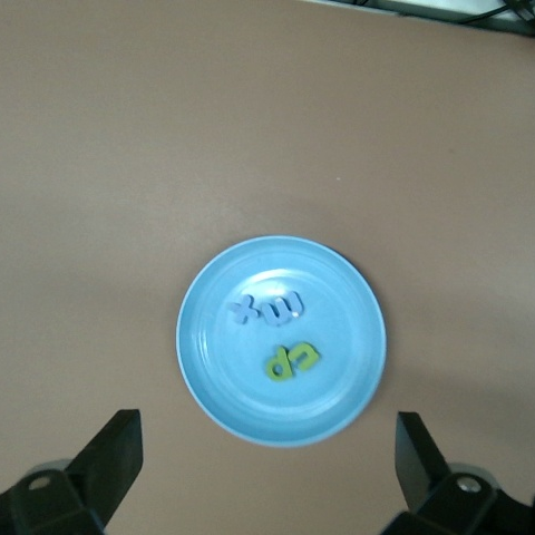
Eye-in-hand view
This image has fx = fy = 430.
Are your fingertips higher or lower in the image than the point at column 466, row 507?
Higher
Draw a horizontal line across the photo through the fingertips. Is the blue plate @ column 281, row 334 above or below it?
Above
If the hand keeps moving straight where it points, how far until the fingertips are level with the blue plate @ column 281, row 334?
0.260 m
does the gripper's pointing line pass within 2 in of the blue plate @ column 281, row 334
Yep
